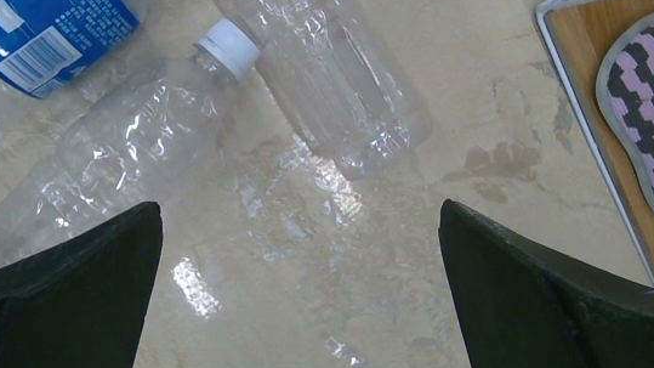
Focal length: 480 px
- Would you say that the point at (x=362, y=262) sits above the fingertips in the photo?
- No.
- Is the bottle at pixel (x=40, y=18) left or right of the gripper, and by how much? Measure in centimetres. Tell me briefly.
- Roughly 12.3 cm to the left.
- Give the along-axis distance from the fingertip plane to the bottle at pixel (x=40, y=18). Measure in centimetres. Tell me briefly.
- Something like 11.0 cm.
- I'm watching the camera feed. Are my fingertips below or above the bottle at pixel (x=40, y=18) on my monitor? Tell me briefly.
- In the image, the fingertips are below the bottle at pixel (x=40, y=18).
